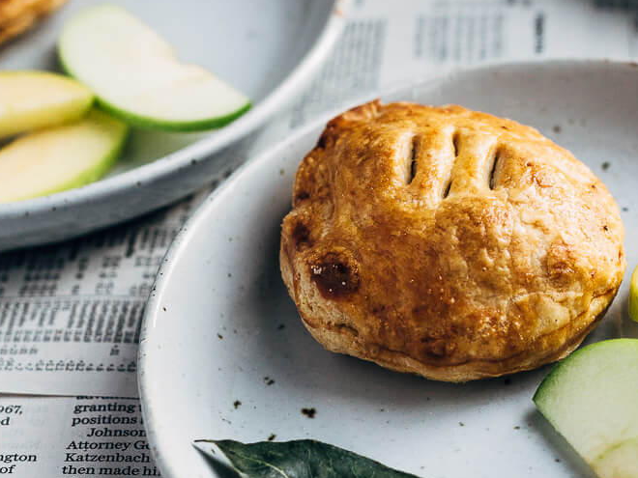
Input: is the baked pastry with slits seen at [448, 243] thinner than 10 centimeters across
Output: Yes.
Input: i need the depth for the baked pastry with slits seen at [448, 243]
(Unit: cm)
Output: 34.9
